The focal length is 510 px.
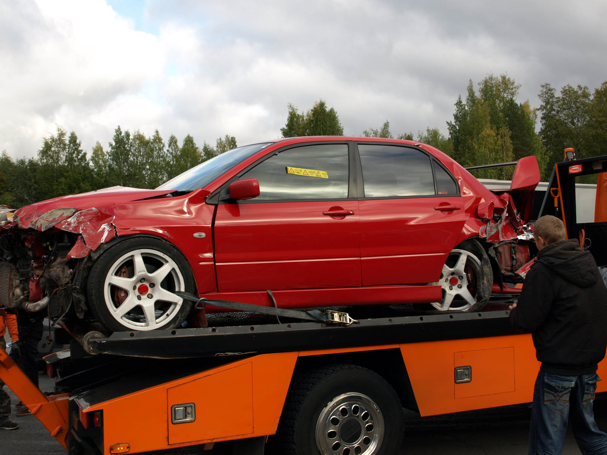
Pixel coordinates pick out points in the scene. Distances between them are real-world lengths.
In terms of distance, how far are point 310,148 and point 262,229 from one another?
2.81 ft

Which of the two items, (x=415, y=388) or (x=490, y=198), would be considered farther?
(x=490, y=198)

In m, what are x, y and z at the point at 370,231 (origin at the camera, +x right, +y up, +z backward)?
(0.52, -0.03, -3.88)

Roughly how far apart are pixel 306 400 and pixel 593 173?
4.42m

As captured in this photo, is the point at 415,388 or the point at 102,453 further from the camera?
the point at 415,388

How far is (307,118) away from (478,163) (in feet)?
37.1

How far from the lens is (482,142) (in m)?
34.1

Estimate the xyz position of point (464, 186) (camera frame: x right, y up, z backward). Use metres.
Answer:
(1.43, 0.36, -4.48)

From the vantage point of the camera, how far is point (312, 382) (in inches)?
136

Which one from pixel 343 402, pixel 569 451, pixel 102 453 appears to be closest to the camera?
pixel 102 453

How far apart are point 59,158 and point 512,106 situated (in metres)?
43.7

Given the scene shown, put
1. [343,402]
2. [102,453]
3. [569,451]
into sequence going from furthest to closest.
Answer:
[569,451], [343,402], [102,453]

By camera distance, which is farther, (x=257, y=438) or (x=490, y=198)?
(x=490, y=198)

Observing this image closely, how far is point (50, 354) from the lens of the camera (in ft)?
14.5

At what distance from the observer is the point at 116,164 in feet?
168

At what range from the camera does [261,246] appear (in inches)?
141

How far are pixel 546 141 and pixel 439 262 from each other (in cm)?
5256

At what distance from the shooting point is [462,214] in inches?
168

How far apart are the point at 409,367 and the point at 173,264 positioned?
1.87 m

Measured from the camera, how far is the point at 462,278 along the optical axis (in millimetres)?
4398

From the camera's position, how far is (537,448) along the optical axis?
3.13 m

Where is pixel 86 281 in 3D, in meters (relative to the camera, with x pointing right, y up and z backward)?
(-1.37, -0.34, -3.19)

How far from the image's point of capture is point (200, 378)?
3164 millimetres
